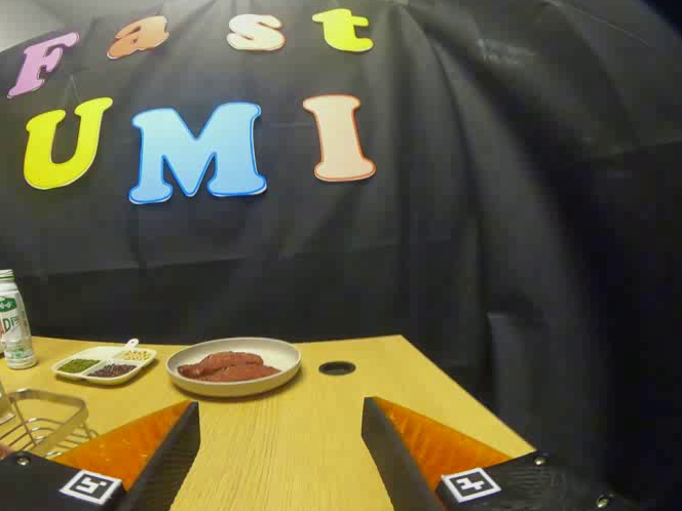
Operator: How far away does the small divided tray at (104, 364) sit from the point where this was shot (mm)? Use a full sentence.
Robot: Measured from the camera, the small divided tray at (104, 364) is 410 mm away.
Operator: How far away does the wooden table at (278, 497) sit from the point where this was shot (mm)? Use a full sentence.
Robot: Measured from the camera, the wooden table at (278, 497) is 182 mm away.
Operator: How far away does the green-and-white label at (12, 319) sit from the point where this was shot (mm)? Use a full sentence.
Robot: Measured from the camera, the green-and-white label at (12, 319) is 347 mm away.
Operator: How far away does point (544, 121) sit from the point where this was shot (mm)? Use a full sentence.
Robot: Measured from the camera, point (544, 121) is 662 mm away.
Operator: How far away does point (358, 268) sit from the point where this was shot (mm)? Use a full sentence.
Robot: Measured from the camera, point (358, 268) is 831 mm away.
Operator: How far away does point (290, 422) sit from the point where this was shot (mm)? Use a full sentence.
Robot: Measured from the camera, point (290, 422) is 312 mm away.
